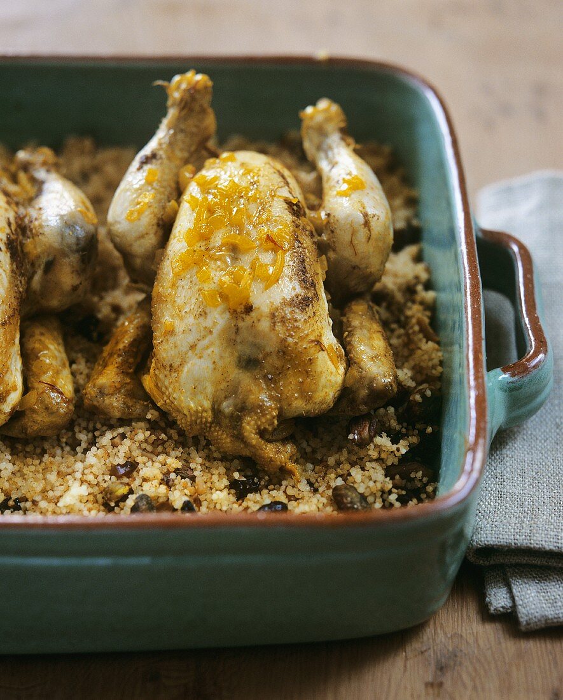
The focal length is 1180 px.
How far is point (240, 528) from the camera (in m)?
0.436
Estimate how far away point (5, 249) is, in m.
0.515
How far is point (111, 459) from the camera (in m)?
0.514
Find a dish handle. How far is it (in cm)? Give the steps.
Location: (530, 333)
Endpoints: (506, 233), (523, 420)
Size in the image = sqrt((523 - 506)^2 + (420 - 233)^2) = 188 px
True size ≈ 8.3 cm
Depth = focal length * true size / size in the image = 1180 * 8.3 / 188 = 52.1 cm
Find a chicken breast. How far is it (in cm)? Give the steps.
Location: (244, 310)
Endpoints: (238, 151), (247, 454)
Size in the image = sqrt((247 - 238)^2 + (454 - 151)^2) = 303 px
True size ≈ 12.6 cm
Depth = focal length * true size / size in the image = 1180 * 12.6 / 303 = 49.1 cm
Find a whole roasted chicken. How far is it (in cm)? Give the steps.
Location: (250, 281)
Endpoints: (205, 77), (275, 469)
Size in the image = sqrt((275 - 205)^2 + (469 - 77)^2) = 398 px
True size ≈ 17.0 cm
Depth = focal length * true size / size in the image = 1180 * 17.0 / 398 = 50.4 cm
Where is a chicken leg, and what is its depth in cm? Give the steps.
Location: (160, 175)
Endpoints: (126, 268), (200, 75)
Size in the image = sqrt((200 - 126)^2 + (268 - 75)^2) = 207 px
True size ≈ 9.6 cm
Depth = focal length * true size / size in the image = 1180 * 9.6 / 207 = 54.7 cm
